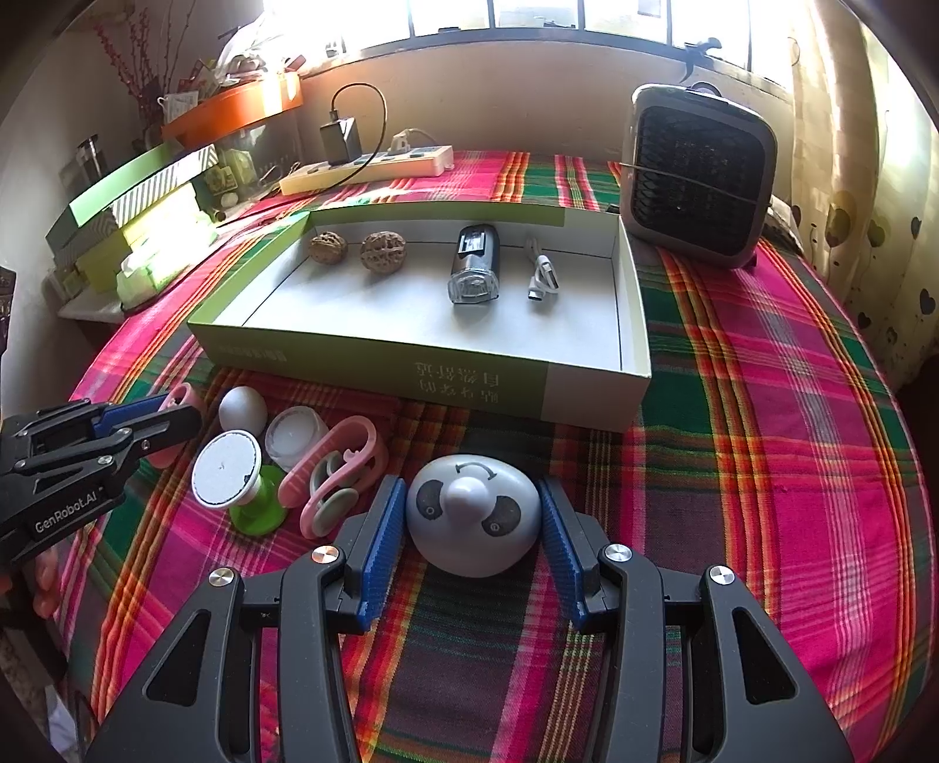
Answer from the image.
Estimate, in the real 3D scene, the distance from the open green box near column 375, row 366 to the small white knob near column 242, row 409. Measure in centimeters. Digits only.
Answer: 6.7
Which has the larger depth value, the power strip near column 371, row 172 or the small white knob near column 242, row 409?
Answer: power strip
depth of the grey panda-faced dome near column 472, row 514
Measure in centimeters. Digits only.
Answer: 10.1
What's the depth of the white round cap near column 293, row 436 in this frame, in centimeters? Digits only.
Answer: 13.4
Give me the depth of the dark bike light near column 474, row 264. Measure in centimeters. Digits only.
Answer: 19.0
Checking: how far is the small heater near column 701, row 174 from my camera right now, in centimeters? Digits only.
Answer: 17.4
